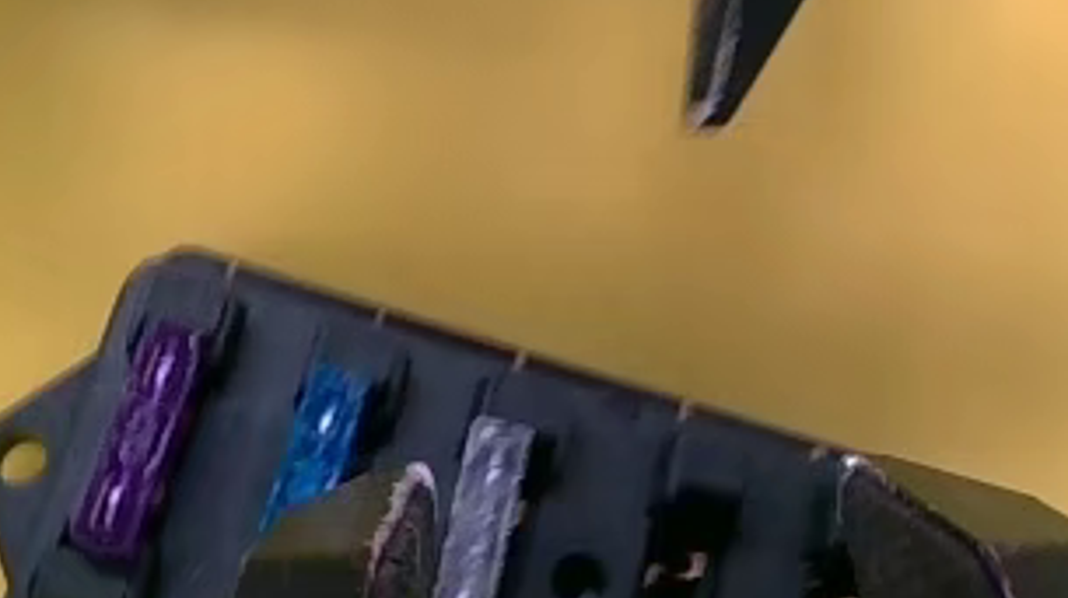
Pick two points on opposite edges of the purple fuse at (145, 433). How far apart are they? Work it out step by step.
Real span ≈ 2.2 cm
Edges: (98, 554), (186, 329)
Span in pixels = √((186 − 98)² + (554 − 329)²) = 242 px
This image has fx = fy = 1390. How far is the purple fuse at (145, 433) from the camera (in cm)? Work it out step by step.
Distance from the camera = focal length × real span ÷ span in pixels = 1390 × 2.2 ÷ 242 = 12.6 cm
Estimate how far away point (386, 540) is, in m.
0.08
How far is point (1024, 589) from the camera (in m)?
0.07
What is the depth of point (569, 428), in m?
0.14
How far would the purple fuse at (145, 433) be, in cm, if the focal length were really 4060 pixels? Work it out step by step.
Distance from the camera = focal length × real span ÷ span in pixels = 4060 × 2.2 ÷ 242 = 36.9 cm
